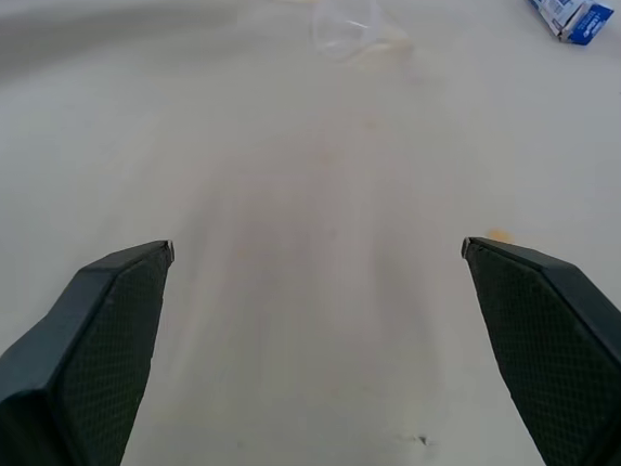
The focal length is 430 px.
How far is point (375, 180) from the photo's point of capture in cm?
21.8

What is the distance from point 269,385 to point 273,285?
0.041 meters

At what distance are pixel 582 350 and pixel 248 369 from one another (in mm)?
99

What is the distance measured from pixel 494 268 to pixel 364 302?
78mm

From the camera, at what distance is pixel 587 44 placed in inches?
16.02

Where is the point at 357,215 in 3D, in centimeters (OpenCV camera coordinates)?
(2.1, -0.8, 19.8)

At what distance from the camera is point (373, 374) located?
5.61 inches

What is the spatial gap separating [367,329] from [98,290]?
10.5cm

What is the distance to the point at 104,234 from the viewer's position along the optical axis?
0.573 ft

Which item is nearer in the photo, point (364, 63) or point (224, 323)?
point (224, 323)

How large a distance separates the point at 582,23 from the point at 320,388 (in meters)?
0.428

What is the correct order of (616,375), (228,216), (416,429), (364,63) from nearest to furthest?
(616,375)
(416,429)
(228,216)
(364,63)

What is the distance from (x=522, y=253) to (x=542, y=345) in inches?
0.76

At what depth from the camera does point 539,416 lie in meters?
0.074

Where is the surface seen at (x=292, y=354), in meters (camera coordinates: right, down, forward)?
(-0.006, 0.041, 0.144)

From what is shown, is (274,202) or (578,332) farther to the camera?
(274,202)

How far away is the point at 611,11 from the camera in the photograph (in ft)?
1.263

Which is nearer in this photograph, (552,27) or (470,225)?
(470,225)

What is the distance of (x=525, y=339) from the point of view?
0.078 m

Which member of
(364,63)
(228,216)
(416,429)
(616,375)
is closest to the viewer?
(616,375)

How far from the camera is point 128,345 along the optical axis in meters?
0.074

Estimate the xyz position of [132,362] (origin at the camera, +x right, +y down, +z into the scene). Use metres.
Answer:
(-0.032, 0.023, 0.075)

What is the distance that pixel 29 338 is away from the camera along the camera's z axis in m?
0.060
